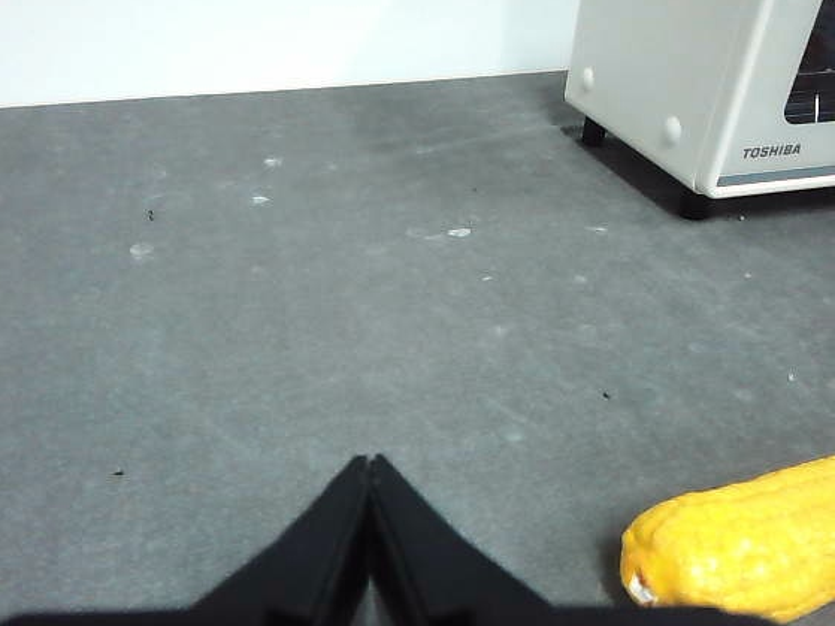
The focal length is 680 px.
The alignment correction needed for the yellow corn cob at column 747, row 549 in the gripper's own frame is 4.3 in to the right and 2.2 in down.
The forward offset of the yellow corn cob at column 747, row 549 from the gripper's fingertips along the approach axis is 2.4 in.
